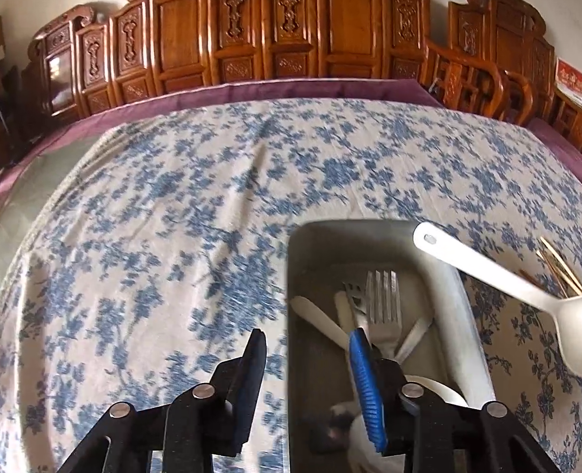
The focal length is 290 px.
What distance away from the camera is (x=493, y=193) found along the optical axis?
12.91 inches

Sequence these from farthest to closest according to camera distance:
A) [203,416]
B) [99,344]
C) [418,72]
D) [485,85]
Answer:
[418,72] → [485,85] → [99,344] → [203,416]

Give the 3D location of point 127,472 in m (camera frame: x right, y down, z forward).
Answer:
(-0.040, 0.054, 0.042)

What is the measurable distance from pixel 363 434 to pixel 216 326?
138mm

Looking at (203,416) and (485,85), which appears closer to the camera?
(203,416)

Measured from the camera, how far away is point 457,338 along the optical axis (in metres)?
0.165

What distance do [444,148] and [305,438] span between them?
1.469 ft

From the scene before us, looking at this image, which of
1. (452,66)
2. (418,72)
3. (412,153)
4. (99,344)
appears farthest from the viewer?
(418,72)

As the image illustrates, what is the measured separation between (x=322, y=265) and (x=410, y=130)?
0.345 metres

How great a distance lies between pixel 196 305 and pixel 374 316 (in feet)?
0.478

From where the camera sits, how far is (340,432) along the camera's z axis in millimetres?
154

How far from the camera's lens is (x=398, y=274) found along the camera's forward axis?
0.239 m

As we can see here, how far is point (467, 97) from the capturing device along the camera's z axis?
0.737 meters

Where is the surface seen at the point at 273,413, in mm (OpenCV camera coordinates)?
(-13, 118, 167)

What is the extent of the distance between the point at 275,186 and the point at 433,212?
0.186 m

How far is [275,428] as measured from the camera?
159 mm

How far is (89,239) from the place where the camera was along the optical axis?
0.296 meters

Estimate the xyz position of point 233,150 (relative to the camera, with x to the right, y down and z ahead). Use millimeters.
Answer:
(-84, -127, 404)

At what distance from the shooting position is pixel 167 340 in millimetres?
206

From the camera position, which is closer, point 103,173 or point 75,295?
point 75,295

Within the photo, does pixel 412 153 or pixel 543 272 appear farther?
pixel 412 153

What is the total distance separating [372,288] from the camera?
0.679ft

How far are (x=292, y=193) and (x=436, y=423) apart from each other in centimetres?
28.9
